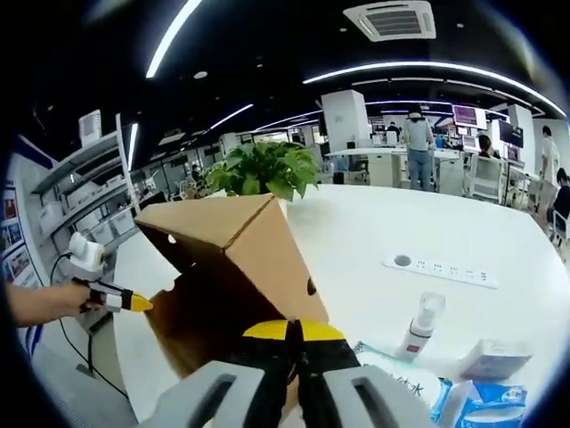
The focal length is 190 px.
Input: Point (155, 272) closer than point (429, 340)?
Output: no
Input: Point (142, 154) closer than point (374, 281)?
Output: no
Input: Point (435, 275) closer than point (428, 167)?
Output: yes
